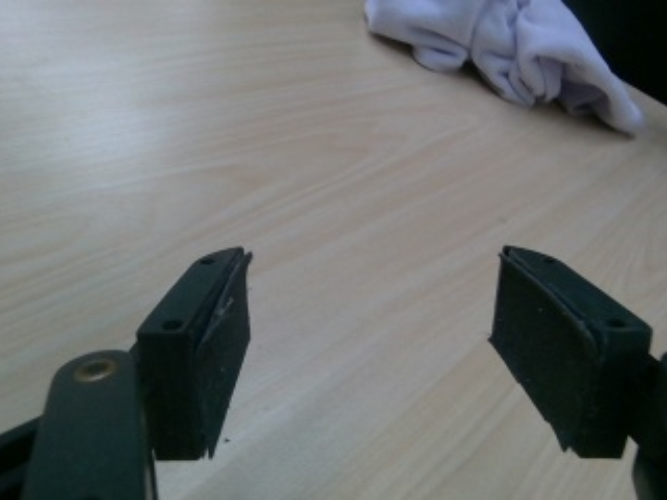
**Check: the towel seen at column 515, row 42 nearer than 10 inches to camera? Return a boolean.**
False

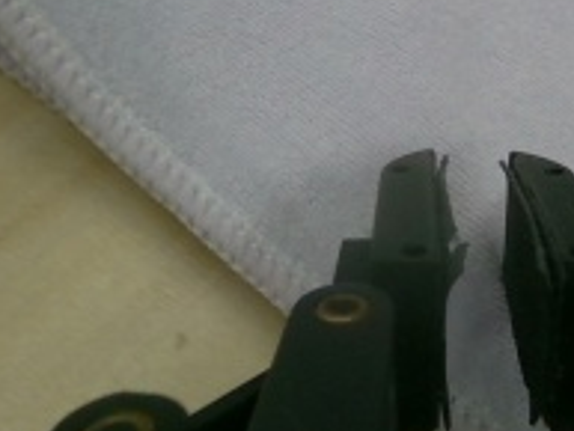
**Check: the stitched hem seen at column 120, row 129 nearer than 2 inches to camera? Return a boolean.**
False

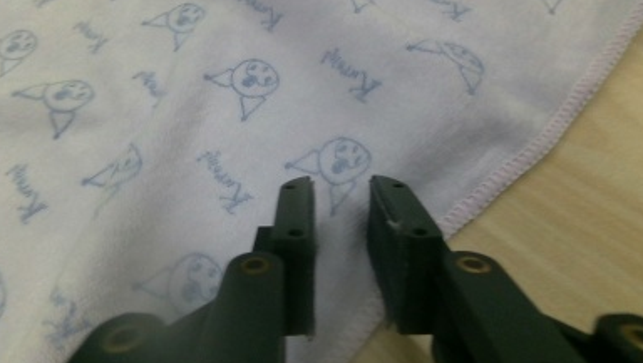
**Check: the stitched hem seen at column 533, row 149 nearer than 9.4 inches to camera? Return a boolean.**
True

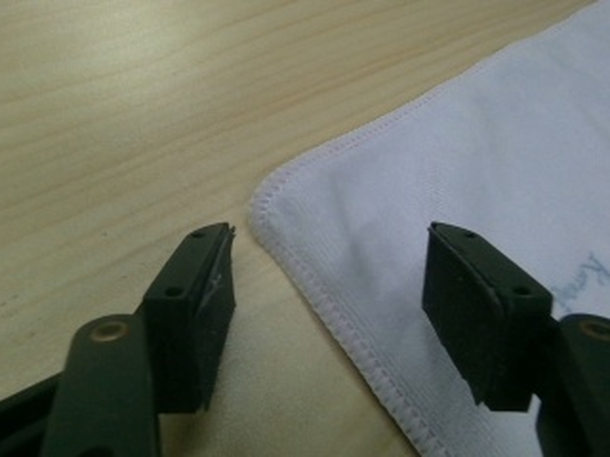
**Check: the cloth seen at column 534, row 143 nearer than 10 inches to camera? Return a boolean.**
True

